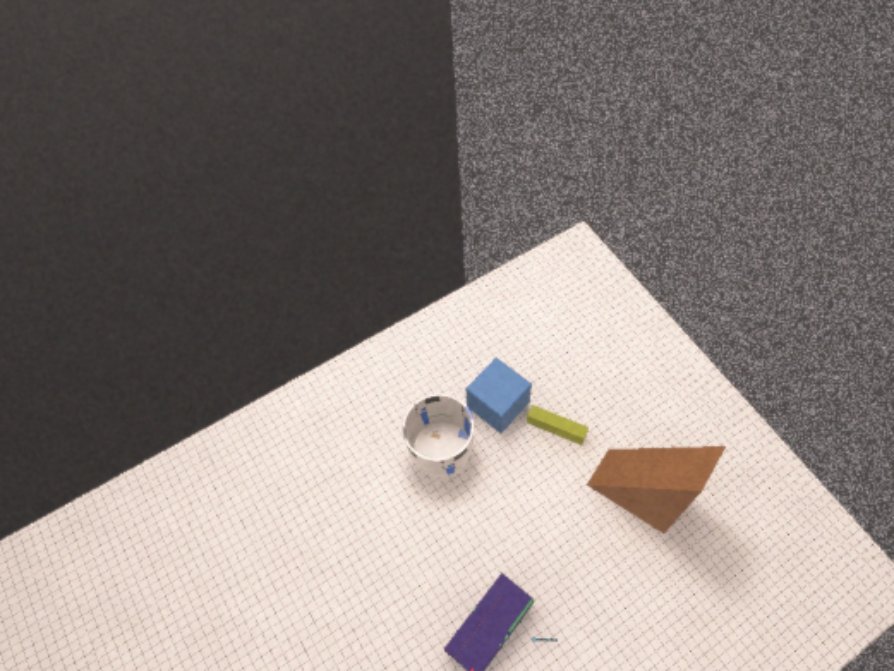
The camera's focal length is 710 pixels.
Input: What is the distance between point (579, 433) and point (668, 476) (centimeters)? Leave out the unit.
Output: 13.6
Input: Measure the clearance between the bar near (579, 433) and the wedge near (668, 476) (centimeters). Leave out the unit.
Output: 2.7
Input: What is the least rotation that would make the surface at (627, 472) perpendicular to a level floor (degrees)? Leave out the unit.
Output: 32
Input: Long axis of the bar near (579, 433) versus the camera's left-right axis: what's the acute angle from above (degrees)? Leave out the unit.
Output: 25
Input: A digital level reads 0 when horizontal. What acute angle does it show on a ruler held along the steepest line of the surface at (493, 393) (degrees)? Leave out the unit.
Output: 1
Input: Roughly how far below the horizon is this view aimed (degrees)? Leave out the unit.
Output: 61
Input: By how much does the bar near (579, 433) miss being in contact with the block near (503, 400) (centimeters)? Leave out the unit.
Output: 0.9
